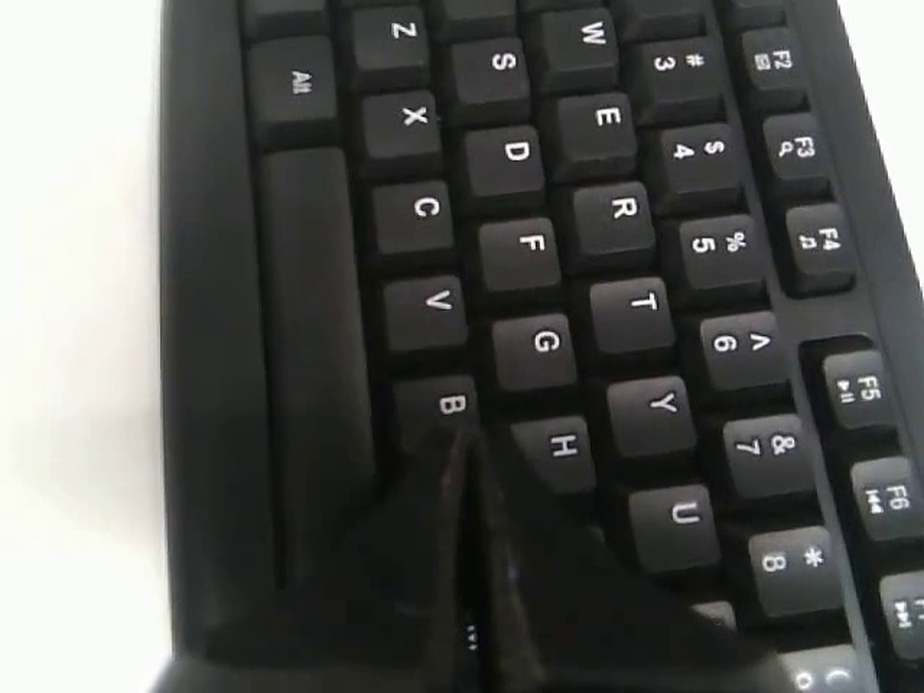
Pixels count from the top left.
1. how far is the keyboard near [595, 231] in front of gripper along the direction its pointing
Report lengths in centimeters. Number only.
3.0
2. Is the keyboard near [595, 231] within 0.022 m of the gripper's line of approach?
no
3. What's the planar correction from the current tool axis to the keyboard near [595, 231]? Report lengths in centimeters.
right 2.4, then up 4.2
